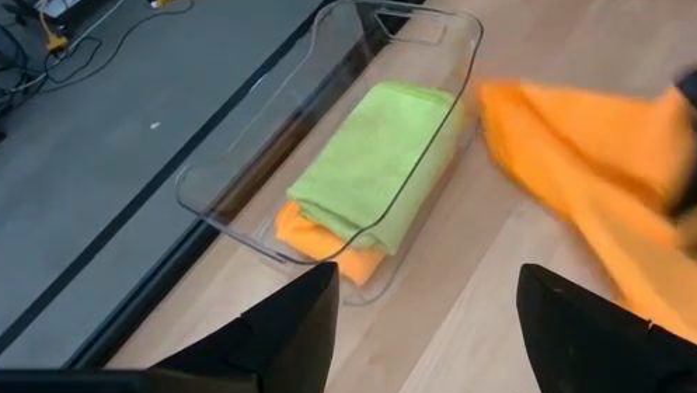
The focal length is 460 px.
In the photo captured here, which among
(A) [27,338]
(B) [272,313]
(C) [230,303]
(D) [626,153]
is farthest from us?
(A) [27,338]

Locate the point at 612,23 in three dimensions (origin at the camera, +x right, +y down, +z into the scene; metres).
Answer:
(0.280, -0.184, 0.461)

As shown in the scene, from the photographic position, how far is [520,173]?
0.39 meters

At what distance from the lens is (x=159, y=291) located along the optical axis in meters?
0.45

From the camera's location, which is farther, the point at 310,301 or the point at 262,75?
the point at 262,75

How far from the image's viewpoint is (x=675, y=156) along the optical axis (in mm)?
339

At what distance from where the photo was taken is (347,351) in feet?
1.18

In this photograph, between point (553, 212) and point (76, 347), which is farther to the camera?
point (76, 347)

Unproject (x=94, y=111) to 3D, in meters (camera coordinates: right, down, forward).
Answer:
(-1.220, -0.409, 2.313)

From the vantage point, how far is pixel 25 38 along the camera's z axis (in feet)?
9.43

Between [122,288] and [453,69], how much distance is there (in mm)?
405

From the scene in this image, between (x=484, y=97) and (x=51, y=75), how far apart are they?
288.7 centimetres

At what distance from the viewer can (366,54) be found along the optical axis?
53.7 cm

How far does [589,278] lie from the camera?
1.077 ft

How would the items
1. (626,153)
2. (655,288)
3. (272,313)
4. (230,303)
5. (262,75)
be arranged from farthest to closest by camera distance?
(262,75)
(230,303)
(626,153)
(655,288)
(272,313)

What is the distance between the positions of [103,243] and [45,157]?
74.2 cm

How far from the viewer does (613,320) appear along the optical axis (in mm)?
70

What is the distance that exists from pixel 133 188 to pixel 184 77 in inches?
24.45

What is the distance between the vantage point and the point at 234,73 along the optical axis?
6.920ft

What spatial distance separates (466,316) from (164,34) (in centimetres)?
257.8

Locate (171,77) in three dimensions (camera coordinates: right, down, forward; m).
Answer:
(-0.835, -0.563, 2.256)

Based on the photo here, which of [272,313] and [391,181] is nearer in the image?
[272,313]

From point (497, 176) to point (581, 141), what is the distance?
7.7 centimetres
